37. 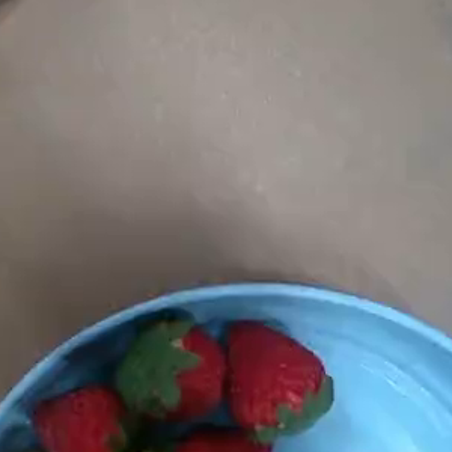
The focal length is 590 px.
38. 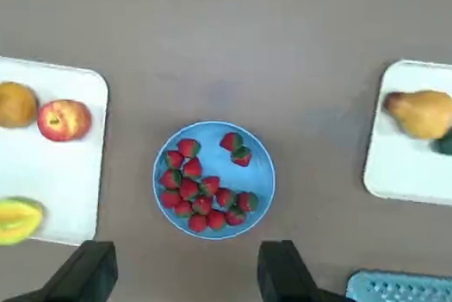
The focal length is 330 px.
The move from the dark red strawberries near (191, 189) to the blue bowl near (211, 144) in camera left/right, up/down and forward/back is 3 centimeters to the right, 7 centimeters up and 1 centimeter forward.
